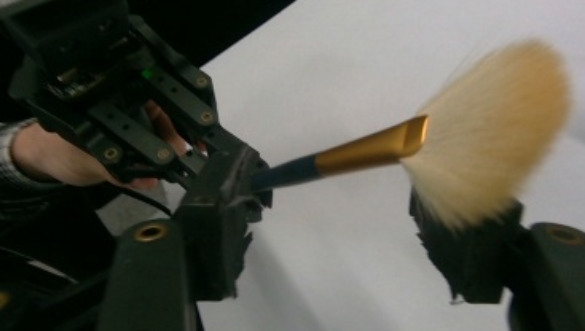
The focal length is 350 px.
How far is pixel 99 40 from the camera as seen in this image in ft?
0.550

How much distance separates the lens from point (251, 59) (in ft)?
1.498

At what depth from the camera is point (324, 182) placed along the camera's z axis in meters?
0.283

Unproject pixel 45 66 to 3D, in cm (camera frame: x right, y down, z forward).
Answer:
(-11.0, -4.4, 15.4)

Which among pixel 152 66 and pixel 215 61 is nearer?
pixel 152 66

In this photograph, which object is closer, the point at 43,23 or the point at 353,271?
the point at 43,23

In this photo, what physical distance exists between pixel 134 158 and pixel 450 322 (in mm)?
182

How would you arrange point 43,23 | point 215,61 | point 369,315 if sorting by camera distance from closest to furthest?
point 43,23 < point 369,315 < point 215,61

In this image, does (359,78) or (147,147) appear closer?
(147,147)

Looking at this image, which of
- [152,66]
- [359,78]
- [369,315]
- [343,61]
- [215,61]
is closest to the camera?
[152,66]

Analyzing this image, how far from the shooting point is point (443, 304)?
19.3cm

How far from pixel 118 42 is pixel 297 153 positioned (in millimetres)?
175

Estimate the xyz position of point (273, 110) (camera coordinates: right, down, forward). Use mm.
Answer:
(-20, -59, 372)

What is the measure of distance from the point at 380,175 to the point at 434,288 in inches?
3.57

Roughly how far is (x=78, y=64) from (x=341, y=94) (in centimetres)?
22.9

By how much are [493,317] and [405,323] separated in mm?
45

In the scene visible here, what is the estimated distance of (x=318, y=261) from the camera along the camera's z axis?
0.244m

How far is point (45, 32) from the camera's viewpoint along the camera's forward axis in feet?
0.470

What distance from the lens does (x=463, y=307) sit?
7.39 inches

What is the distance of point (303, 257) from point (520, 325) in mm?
193

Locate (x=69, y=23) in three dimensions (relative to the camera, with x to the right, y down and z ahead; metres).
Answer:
(-0.096, -0.062, 0.148)

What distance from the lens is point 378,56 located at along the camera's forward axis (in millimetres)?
348

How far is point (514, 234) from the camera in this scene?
0.069 metres
